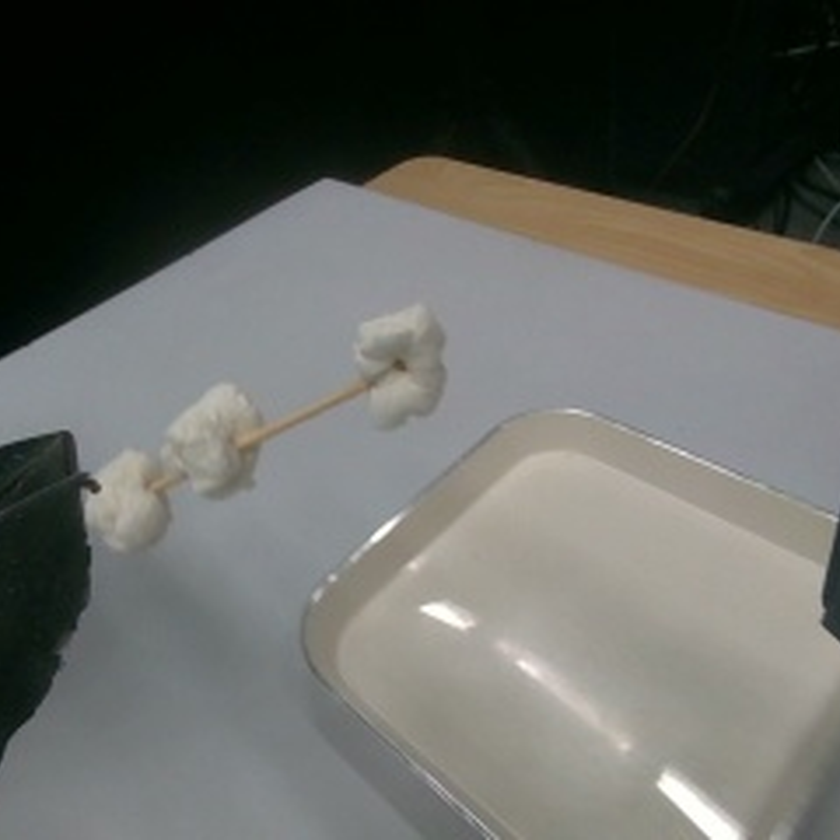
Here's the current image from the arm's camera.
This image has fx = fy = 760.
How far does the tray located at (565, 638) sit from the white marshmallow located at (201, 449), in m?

0.152

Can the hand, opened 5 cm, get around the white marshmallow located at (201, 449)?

Yes.

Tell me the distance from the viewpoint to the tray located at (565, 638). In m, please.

0.252

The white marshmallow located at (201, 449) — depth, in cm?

15.8

